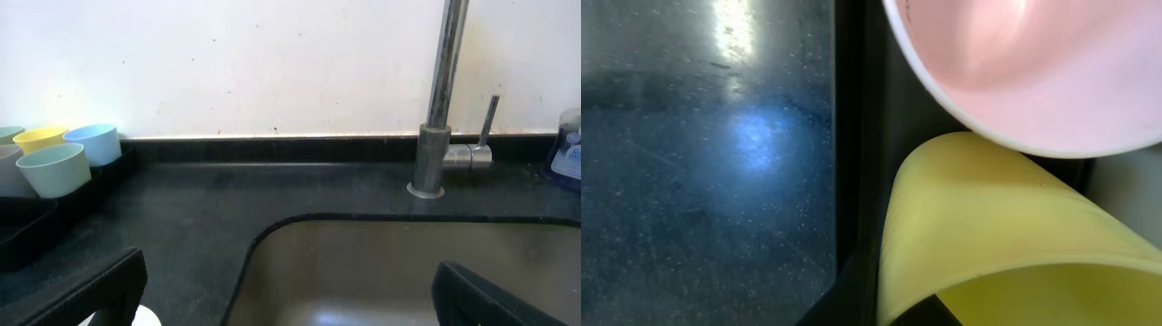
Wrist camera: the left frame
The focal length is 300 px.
Operator: Is the blue bottle at <567, 148> on the left or right of the gripper as seen in the photo?
Robot: Right
Operator: How far does the hand have to reach forward to get level with the blue bottle at <567, 148> (millimetres)?
Robot: 274 millimeters
